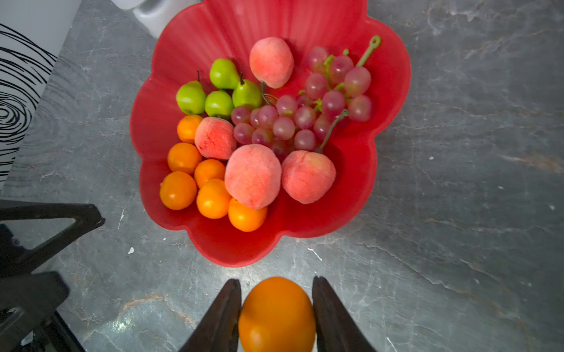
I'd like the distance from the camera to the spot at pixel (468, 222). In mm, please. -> About 148mm.
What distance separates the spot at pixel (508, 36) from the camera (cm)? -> Close to 15.6cm.
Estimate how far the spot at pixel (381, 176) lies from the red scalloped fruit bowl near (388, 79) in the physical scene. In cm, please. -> Estimated: 7.3cm.
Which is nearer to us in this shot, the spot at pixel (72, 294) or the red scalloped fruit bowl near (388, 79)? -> The red scalloped fruit bowl near (388, 79), by the look of it.
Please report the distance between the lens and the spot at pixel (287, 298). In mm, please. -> That's 81mm.
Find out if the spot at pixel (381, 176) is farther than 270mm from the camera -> No
